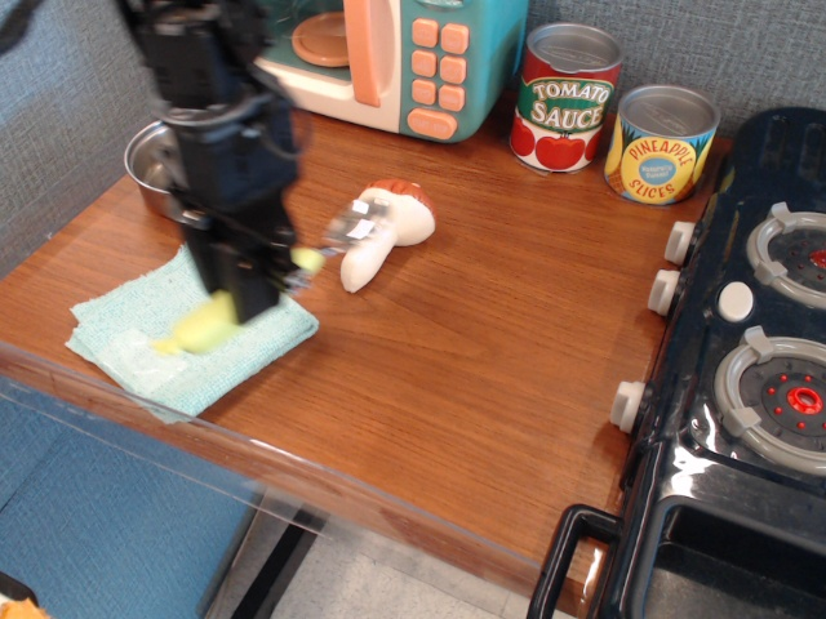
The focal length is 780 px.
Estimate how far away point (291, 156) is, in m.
0.36
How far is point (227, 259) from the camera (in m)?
0.35
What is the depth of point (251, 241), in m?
0.35
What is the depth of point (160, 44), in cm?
30.1
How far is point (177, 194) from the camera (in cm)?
38.8
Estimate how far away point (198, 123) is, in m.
0.31
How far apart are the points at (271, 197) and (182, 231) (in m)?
0.06
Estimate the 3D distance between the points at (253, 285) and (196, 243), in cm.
3.5
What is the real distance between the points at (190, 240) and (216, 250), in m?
0.01
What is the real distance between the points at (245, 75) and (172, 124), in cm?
3.6
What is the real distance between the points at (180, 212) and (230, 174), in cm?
4.8
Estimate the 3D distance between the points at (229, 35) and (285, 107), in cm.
4.9
